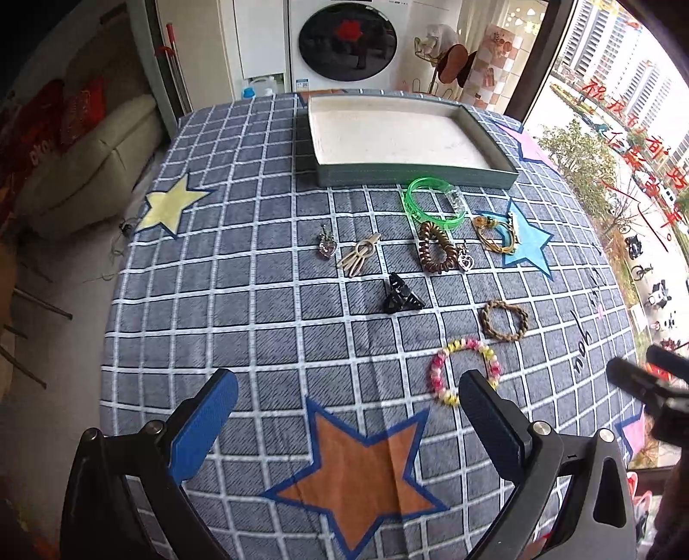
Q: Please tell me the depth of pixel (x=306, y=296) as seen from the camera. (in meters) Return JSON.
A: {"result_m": 0.245}
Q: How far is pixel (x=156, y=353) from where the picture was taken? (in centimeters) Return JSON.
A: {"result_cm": 21.0}
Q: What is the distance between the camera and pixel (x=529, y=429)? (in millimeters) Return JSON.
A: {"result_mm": 65}
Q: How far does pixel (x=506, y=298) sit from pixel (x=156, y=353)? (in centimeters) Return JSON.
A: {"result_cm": 37.1}
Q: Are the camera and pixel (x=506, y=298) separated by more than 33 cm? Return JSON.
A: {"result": false}
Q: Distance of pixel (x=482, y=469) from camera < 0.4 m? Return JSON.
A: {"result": true}
